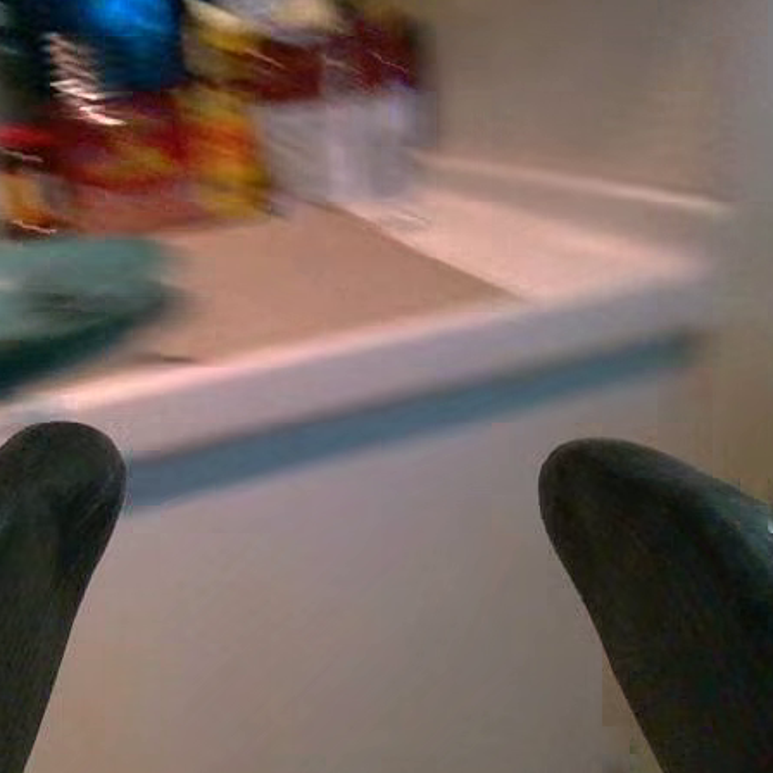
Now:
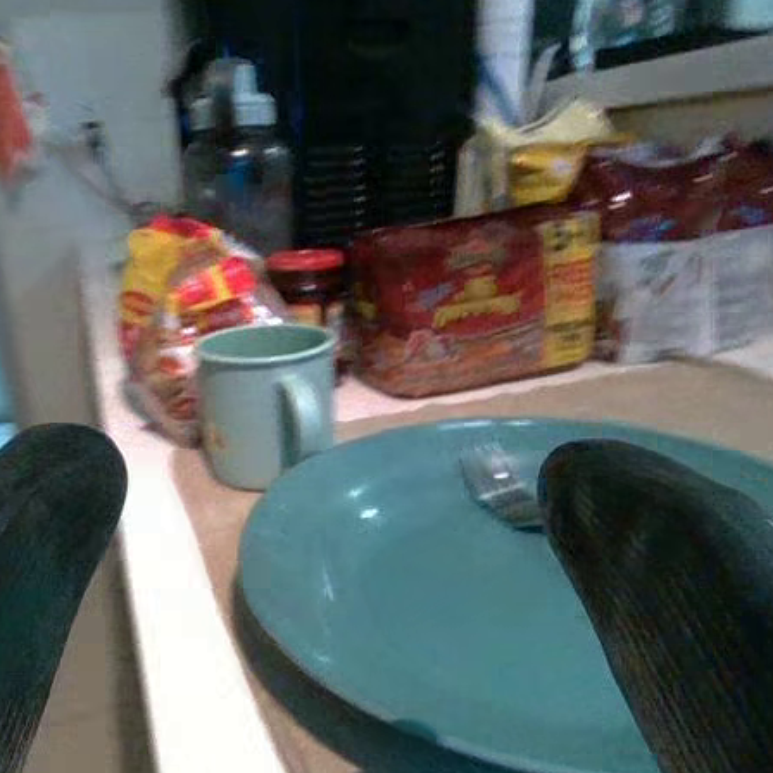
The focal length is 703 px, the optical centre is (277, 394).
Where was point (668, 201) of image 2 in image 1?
[302, 73]
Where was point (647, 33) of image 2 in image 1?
out of view
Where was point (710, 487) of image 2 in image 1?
on the gripper
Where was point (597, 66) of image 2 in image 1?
out of view
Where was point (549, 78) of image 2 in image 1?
out of view
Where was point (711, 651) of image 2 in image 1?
on the gripper
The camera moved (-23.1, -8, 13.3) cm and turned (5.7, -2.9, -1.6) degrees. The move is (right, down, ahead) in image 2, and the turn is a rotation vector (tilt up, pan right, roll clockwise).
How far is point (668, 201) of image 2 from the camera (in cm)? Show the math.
Match in image 1: (302, 73)
Lens distortion: small
With the camera's turn undone = (302, 73) rotated by (-5.7, 2.9, 1.6) degrees = (344, 154)
Disparity in x = 344 - 668 = -324 px
Pixels from centre = 344 - 277 = 67 px
Depth = (focal length × move right - pixels from centre × move ahead) / disparity = (703 × (-23.1) - 67 × 13.3) / (-324) = (-16239.3 - 891.1) / (-324) = -17130.4 / (-324) = 52.9 cm
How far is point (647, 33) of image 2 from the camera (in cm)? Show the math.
Match in image 1: out of view, so can't triangulate
Estimated depth ≈ 73.9 cm
